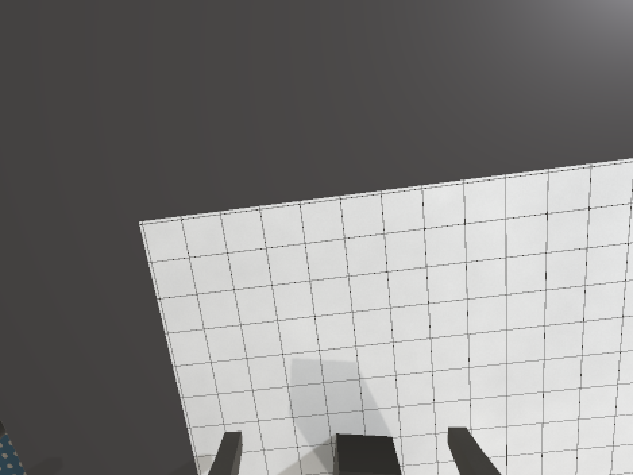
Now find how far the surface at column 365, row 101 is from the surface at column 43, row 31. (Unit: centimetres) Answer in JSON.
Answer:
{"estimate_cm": 14.8}
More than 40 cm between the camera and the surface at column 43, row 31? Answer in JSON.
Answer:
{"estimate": false}
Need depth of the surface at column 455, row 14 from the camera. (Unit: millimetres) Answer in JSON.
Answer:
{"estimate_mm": 223}
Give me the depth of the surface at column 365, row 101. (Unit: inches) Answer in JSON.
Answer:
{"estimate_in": 9.1}
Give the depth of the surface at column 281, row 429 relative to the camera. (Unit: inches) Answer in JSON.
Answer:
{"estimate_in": 10.5}
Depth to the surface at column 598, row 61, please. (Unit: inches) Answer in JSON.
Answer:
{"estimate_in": 9.0}
